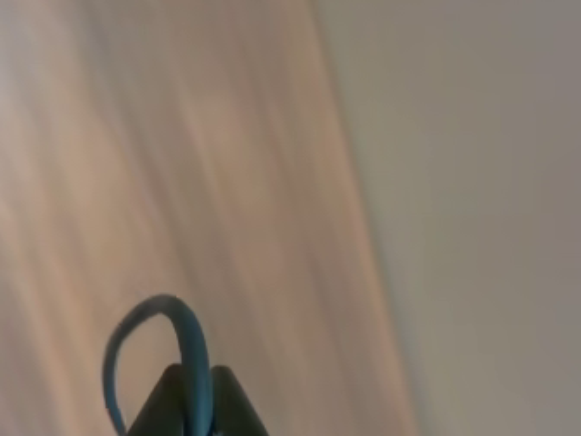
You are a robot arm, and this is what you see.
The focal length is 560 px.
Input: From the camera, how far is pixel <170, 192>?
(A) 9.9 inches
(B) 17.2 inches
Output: B
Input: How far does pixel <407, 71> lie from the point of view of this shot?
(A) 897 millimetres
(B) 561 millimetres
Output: B
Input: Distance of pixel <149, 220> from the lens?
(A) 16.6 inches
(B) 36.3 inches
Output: A
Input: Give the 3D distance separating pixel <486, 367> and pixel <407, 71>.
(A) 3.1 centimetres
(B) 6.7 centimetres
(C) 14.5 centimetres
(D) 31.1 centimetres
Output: D
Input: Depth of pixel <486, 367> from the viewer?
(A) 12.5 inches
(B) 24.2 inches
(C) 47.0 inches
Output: B
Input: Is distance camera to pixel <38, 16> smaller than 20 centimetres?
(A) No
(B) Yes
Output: A
